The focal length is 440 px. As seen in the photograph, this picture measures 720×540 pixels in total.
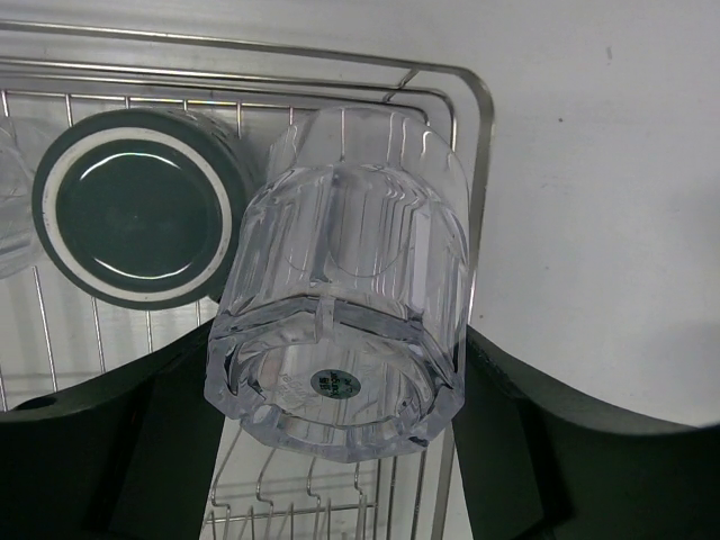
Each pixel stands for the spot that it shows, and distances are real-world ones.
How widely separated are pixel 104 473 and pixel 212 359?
3.9 cm

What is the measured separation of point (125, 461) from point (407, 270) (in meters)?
0.071

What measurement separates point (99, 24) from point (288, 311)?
246 mm

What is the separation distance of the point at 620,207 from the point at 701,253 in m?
0.098

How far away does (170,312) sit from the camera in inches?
11.93

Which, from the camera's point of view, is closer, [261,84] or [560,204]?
[261,84]

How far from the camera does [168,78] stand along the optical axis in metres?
0.259

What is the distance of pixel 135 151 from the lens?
166 millimetres

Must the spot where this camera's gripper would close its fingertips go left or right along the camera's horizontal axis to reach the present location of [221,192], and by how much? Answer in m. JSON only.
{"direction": "left", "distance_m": 0.049}

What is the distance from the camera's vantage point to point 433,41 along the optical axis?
0.921 ft

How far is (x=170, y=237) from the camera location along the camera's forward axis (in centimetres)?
17.8

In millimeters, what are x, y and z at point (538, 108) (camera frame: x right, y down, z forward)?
(126, -115, 307)

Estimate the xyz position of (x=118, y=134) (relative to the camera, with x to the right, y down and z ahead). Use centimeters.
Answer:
(-8.9, -5.2, 16.3)

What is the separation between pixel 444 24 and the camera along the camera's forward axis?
27.9 cm

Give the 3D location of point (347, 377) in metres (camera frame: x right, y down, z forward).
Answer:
(-0.003, 0.026, 0.108)

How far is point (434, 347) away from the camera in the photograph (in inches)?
4.00

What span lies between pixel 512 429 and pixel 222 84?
258mm

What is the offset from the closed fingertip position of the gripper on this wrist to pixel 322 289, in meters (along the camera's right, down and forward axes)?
(-0.002, -0.014, -0.048)

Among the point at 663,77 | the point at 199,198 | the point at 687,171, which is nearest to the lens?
the point at 199,198

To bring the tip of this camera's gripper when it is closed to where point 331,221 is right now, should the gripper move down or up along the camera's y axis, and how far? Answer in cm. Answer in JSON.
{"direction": "up", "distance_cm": 3.1}

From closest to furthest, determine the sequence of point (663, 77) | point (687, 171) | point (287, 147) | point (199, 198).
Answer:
point (287, 147)
point (199, 198)
point (663, 77)
point (687, 171)

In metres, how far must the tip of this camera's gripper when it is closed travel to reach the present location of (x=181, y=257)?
0.078

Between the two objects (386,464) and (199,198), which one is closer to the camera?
(199,198)

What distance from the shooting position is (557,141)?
12.49 inches

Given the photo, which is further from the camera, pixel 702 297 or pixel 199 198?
pixel 702 297

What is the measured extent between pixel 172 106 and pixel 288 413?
8.82 inches

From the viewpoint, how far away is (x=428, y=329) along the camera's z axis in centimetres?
10.3
